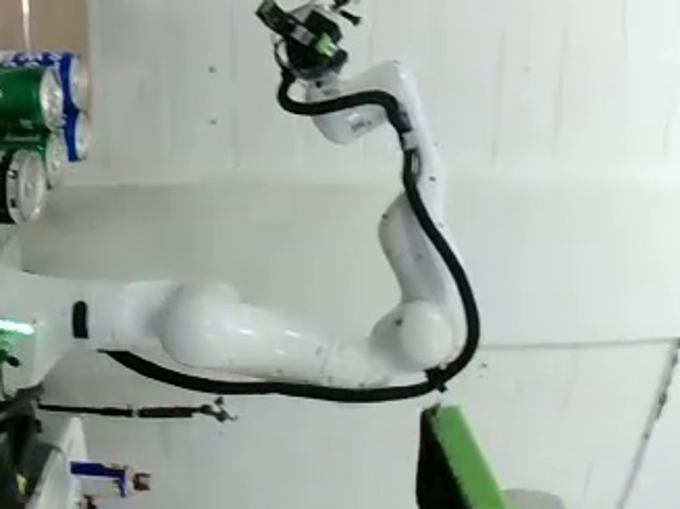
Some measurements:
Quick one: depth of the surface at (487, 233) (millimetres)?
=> 2368
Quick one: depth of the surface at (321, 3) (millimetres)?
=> 1097
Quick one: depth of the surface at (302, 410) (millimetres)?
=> 2601
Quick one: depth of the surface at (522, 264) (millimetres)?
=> 2414
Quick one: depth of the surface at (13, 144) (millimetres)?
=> 555
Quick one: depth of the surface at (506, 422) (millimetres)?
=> 2675
